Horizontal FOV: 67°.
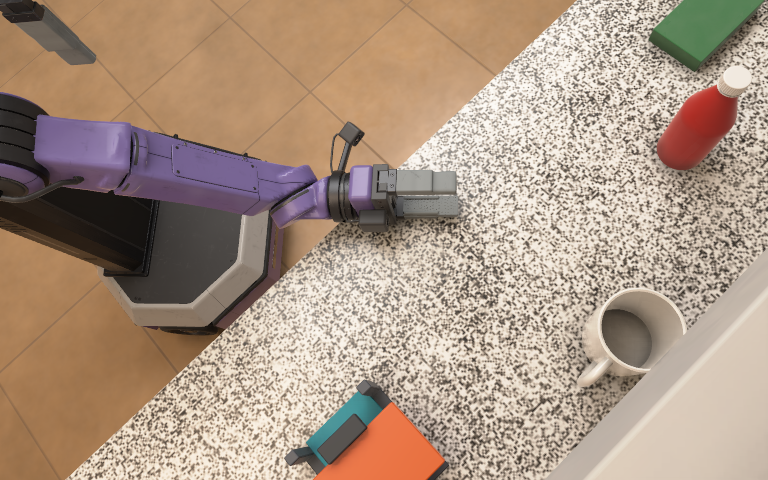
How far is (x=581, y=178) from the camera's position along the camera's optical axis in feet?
2.563

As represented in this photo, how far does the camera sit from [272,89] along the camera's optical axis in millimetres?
1957

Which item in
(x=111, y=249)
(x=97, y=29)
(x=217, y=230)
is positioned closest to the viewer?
(x=111, y=249)

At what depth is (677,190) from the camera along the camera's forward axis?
758mm

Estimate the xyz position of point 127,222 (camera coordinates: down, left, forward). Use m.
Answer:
(-0.045, 0.658, 1.478)

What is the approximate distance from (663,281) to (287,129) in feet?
4.652

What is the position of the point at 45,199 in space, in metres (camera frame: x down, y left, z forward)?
(-0.084, 0.702, 1.194)

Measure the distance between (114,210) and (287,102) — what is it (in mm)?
726

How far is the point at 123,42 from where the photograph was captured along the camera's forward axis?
2.108m

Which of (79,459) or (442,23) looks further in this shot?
(442,23)

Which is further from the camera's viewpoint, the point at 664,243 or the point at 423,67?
the point at 423,67

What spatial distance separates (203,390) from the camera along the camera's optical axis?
77.5 centimetres

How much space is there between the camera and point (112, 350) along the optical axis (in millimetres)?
1775

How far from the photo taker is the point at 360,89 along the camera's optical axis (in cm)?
190.6

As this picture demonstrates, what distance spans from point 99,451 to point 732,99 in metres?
0.888

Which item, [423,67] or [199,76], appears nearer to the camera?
[423,67]

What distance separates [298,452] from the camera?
0.675 meters

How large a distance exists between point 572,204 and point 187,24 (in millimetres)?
1789

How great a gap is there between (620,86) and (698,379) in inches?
29.10

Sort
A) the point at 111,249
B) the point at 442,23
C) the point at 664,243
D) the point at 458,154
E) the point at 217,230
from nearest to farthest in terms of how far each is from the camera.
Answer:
1. the point at 664,243
2. the point at 458,154
3. the point at 111,249
4. the point at 217,230
5. the point at 442,23

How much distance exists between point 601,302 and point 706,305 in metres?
0.124

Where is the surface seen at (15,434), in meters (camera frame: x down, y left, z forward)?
(0.589, 1.116, 1.745)

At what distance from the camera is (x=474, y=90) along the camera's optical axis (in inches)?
72.59
